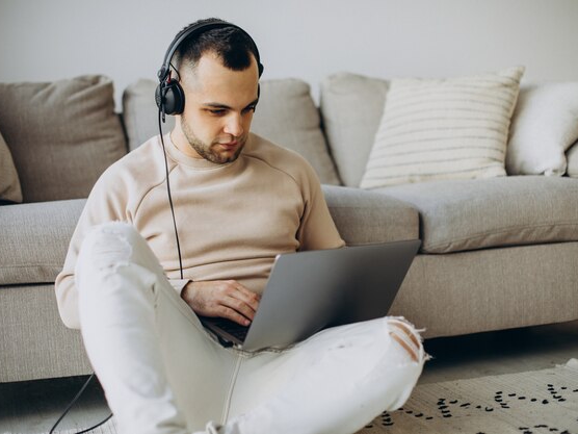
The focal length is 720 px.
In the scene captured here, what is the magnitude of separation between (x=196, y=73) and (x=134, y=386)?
0.69m

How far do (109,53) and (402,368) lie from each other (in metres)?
1.97

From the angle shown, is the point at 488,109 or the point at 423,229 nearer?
the point at 423,229

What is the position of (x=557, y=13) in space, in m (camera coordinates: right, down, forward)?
(1.23, -0.93, 3.26)

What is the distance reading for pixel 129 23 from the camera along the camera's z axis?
8.73ft

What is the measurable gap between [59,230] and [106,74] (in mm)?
1134

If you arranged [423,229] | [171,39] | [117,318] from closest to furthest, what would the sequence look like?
[117,318], [423,229], [171,39]

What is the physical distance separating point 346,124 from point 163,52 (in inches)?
29.2

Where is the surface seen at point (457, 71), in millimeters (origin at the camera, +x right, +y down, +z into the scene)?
(744, -641, 3151)

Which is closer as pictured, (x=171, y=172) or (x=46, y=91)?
(x=171, y=172)

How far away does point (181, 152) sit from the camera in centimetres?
151

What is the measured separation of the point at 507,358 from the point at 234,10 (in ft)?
5.35

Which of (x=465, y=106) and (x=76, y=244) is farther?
(x=465, y=106)

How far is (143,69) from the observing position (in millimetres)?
2695

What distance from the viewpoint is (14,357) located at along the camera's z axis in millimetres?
1657

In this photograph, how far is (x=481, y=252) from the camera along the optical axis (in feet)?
6.49

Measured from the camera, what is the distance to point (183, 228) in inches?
56.4

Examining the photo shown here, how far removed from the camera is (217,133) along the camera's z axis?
1425 mm

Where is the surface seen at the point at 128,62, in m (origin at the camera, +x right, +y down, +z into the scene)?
(-0.60, -0.57, 2.68)

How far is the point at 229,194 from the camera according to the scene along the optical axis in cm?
146

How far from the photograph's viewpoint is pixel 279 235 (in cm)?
145

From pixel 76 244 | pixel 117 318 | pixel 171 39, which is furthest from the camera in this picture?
pixel 171 39

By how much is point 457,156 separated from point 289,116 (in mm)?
610
